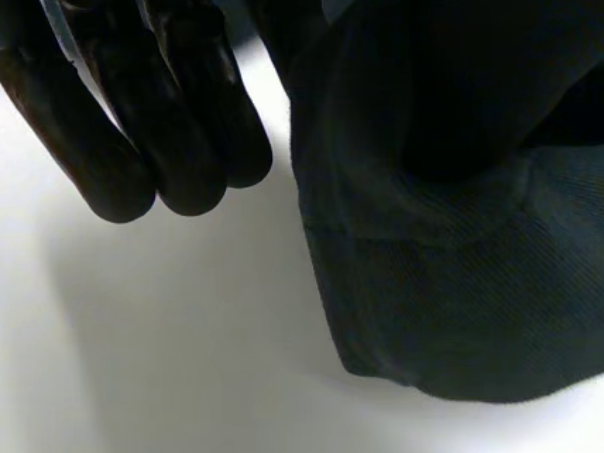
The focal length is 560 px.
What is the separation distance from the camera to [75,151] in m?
0.12

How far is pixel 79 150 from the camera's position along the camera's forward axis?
4.73 inches

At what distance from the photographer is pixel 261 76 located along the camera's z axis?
0.31m

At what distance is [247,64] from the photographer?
31.1 centimetres

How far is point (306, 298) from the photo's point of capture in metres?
0.24

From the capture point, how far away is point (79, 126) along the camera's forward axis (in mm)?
120

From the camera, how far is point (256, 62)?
31.2cm

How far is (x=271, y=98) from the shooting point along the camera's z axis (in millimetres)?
302

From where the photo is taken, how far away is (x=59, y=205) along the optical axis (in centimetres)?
26.1
